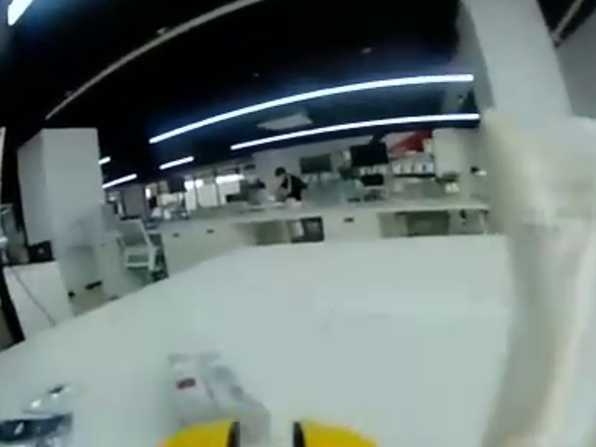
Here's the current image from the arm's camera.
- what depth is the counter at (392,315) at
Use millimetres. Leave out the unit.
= 391
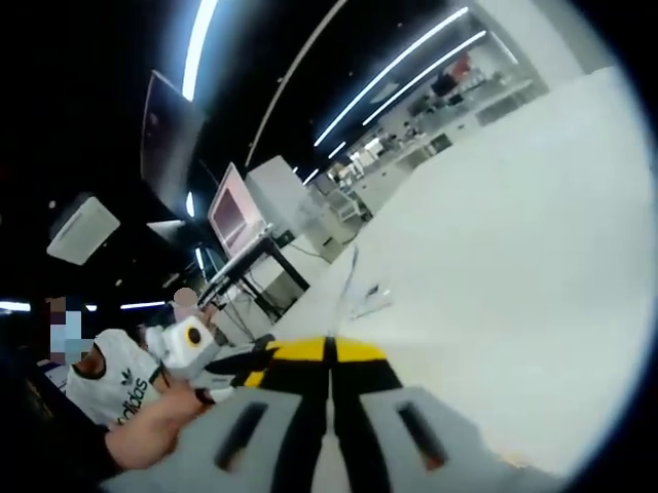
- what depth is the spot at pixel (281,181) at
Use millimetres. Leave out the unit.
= 4703
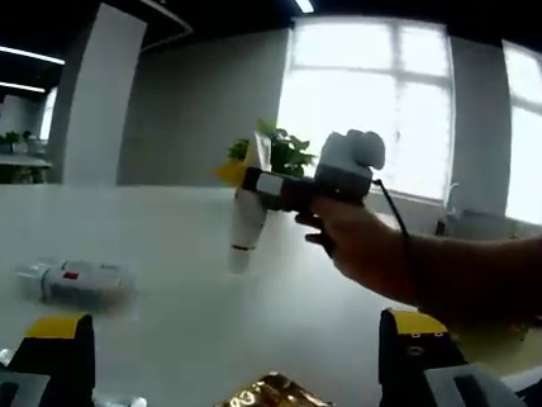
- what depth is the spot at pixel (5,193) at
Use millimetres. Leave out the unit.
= 486
